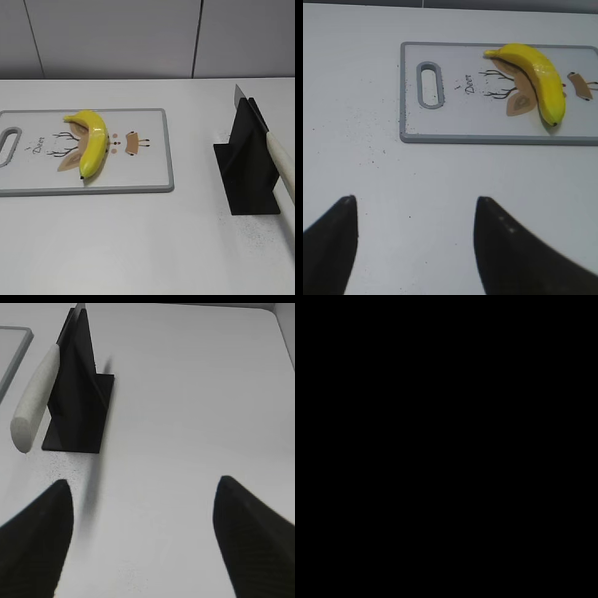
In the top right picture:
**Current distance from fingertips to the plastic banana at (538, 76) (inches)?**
15.9 inches

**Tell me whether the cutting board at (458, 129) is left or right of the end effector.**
right

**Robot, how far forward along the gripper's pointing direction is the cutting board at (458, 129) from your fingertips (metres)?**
0.302 metres

